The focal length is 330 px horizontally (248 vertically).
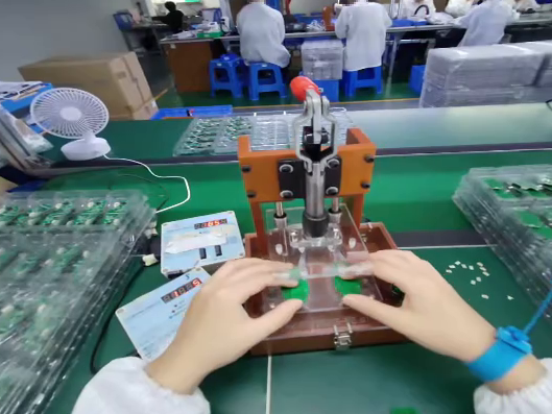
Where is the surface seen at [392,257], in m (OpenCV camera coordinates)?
(0.122, 0.068, 0.352)

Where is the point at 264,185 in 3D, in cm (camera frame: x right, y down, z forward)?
(-1.1, -2.8, 30.6)

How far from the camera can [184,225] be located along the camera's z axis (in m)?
0.534

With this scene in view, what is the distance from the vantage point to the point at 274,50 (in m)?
2.958

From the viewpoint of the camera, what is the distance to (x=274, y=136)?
91.3 centimetres

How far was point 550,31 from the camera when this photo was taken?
267.0cm

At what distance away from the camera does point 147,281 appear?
19.72 inches

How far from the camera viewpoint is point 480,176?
533mm

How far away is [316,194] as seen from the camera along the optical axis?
10.74 inches

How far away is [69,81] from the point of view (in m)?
1.717

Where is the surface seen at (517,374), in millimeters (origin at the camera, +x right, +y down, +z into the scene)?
(189, 172, 277)

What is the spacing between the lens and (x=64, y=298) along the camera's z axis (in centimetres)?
41.5
